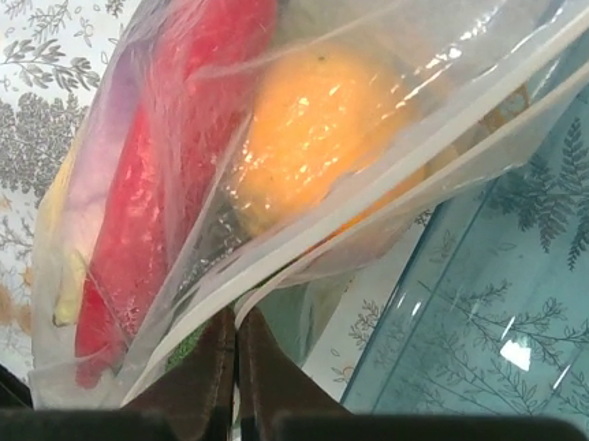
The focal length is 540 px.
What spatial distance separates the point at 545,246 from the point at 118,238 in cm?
20.0

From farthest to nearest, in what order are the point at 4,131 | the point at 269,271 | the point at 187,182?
1. the point at 4,131
2. the point at 187,182
3. the point at 269,271

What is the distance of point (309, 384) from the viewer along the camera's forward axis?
0.297ft

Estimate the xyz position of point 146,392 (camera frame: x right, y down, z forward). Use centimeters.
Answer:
(-2.4, 2.8, 8.4)

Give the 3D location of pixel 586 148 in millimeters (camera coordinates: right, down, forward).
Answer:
(129, -32, 252)

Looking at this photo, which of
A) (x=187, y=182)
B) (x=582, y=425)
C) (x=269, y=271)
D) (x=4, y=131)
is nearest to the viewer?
(x=269, y=271)

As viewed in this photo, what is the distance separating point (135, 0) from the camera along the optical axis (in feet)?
1.145

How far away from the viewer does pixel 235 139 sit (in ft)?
0.511

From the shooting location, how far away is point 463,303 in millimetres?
281

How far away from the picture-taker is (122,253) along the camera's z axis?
158 mm

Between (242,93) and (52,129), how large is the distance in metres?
0.291

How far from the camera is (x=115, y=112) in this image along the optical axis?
172 mm

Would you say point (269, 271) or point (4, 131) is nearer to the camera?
point (269, 271)

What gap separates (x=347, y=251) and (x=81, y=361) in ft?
0.301

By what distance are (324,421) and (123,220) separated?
13.7 centimetres

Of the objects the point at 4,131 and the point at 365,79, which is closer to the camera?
the point at 365,79

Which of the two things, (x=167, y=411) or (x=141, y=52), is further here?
(x=141, y=52)

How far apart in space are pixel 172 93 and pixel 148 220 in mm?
39

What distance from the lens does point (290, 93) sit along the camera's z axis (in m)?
0.159

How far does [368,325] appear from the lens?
30.4 centimetres

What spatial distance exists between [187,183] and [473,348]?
19.1 cm

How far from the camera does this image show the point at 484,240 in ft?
0.898

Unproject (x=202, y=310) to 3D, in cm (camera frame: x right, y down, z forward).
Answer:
(-2.2, 2.2, 12.9)
